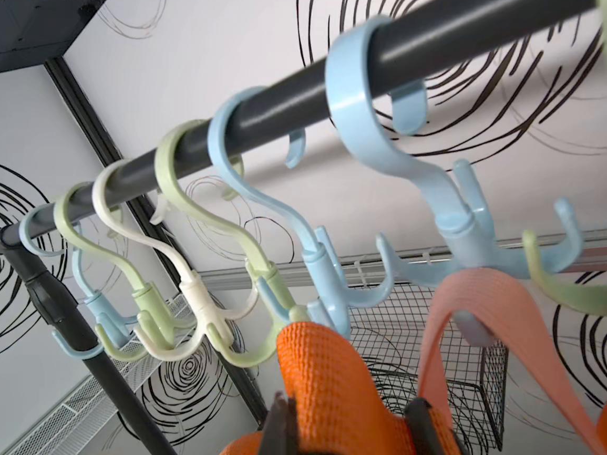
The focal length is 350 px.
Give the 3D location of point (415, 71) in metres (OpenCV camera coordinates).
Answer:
(0.032, -0.042, 0.101)

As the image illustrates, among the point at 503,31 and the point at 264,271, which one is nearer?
the point at 503,31

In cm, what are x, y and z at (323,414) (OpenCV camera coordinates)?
(0.5, 3.9, 8.2)

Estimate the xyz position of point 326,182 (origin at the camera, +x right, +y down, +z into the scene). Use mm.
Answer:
(34, -66, 542)

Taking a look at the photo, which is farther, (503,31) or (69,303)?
(69,303)

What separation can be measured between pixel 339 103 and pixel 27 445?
2.549 ft

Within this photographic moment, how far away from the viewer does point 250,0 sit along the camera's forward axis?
44.9cm

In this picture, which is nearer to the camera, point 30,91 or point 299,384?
point 299,384

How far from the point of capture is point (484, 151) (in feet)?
1.342

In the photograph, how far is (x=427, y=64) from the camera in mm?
99

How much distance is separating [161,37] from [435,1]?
575 mm

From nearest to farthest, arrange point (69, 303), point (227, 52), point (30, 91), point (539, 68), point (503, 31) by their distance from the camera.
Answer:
point (503, 31) < point (539, 68) < point (69, 303) < point (227, 52) < point (30, 91)

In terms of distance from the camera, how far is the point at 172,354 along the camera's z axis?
0.242m

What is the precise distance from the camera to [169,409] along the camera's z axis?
0.826 meters

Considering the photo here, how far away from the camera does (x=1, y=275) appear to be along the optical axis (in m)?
0.615

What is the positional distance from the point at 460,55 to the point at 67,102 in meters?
0.847

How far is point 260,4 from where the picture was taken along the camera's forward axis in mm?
445

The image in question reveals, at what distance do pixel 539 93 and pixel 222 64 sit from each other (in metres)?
0.410

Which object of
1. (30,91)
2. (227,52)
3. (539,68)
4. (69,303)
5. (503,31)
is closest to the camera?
(503,31)

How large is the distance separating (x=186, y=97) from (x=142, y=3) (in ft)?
0.467

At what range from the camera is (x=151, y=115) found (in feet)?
2.155

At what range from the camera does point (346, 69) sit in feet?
0.331

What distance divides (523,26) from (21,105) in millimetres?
849
